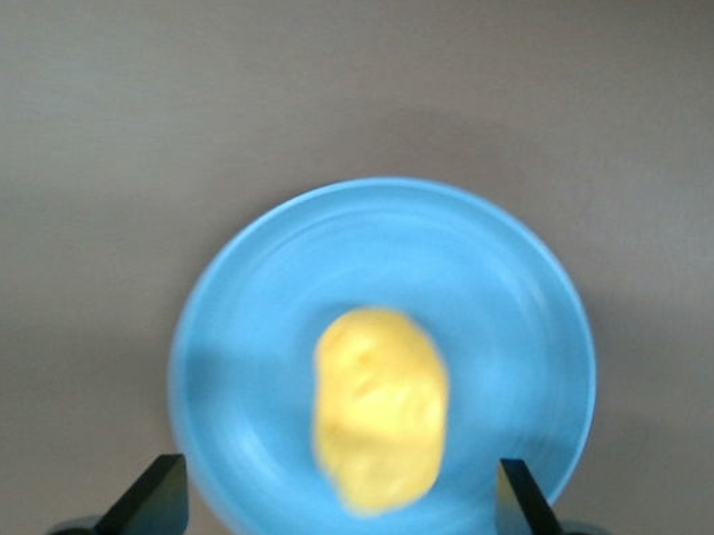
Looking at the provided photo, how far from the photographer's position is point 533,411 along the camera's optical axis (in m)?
0.260

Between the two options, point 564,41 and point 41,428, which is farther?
point 41,428

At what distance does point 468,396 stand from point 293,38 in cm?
19.9

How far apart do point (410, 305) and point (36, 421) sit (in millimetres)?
207

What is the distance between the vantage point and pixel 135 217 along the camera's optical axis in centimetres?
27.2

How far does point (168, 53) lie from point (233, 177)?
68 mm

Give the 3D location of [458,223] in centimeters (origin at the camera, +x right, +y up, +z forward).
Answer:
(4.9, 2.1, 25.4)

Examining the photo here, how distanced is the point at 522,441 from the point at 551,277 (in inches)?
3.34

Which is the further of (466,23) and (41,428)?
(41,428)

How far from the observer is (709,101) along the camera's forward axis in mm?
258

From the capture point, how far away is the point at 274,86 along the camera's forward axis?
265mm

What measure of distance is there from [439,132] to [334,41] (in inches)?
2.69

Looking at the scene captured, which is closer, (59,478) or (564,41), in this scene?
(564,41)

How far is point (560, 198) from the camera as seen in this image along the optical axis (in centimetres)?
26.4

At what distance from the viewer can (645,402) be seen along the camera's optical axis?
0.885 ft

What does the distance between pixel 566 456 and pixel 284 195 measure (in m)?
0.191

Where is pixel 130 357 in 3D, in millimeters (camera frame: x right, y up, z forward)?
(-118, -47, 278)

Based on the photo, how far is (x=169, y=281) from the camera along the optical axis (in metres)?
0.274

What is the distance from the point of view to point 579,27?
25.8 centimetres

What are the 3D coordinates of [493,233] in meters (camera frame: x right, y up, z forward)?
(0.066, 0.016, 0.252)

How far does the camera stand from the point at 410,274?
0.261m
